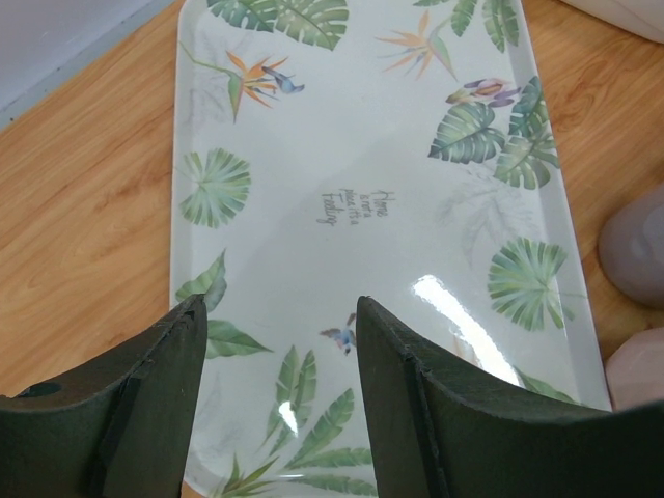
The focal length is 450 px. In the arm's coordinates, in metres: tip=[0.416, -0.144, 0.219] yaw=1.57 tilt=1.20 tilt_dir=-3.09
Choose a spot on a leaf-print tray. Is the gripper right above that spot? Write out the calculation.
Leaf-print tray: pixel (368, 184)
Where the gripper would land: (310, 356)
Gap right in the image ≈ 0.050 m
Gap up in the image ≈ 0.138 m
Image right, in the arm's axes = (cos(yaw), sin(yaw)) = (cos(1.57), sin(1.57)) = (0.001, 1.000)
Image up, in the arm's axes = (-sin(yaw), cos(yaw)) = (-1.000, 0.001)
Move = gap right × image right + gap up × image up = 0.050 × (0.001, 1.000) + 0.138 × (-1.000, 0.001) = (-0.138, 0.050) m
Target = tip + move = (0.416, -0.144) + (-0.138, 0.050) = (0.278, -0.094) m
Length of the move = √((-0.138)² + 0.050²) = 0.147 m
Lined up (within 0.02 m)? 0.147 ≥ 0.02, so no
